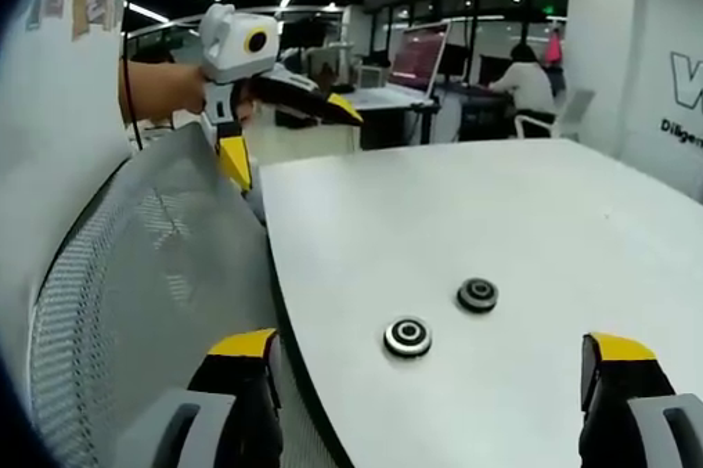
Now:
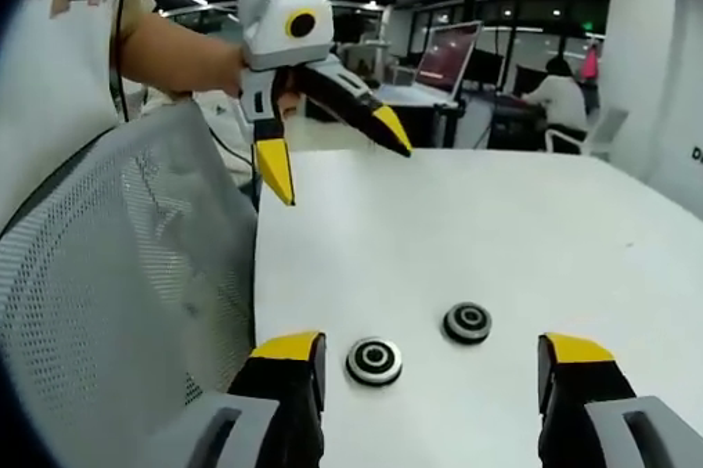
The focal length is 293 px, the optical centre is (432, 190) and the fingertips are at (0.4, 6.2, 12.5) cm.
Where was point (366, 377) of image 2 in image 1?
[402, 350]
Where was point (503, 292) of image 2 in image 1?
[502, 264]
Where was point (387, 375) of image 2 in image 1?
[420, 347]
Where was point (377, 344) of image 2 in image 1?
[409, 321]
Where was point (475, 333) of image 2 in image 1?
[485, 302]
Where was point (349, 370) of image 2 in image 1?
[387, 345]
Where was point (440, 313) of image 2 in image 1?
[454, 289]
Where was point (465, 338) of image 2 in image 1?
[477, 307]
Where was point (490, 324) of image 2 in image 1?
[497, 294]
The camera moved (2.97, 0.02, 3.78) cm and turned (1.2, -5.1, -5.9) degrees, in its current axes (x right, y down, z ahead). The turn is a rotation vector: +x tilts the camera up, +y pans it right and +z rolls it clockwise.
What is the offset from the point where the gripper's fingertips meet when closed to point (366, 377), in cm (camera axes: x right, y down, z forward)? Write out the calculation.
Match in image 1: (402, 350)
Lens distortion: too large to triangulate
Estimated depth ≈ 17.7 cm
Right of the camera ≈ -4.8 cm
Down from the camera ≈ 13.5 cm
Offset = (right, down, depth) − fingertips = (-4.8, 13.5, 17.7) − (0.4, 6.2, 12.5) = (-5.2, 7.3, 5.2) cm
Between the fingers? no
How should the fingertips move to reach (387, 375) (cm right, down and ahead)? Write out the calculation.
Match in image 1: (420, 347)
Lens distortion: too large to triangulate
Estimated depth ≈ 18.2 cm
Right of the camera ≈ -3.3 cm
Down from the camera ≈ 13.6 cm
Offset = (right, down, depth) − fingertips = (-3.3, 13.6, 18.2) − (0.4, 6.2, 12.5) = (-3.7, 7.4, 5.7) cm
Between the fingers? no
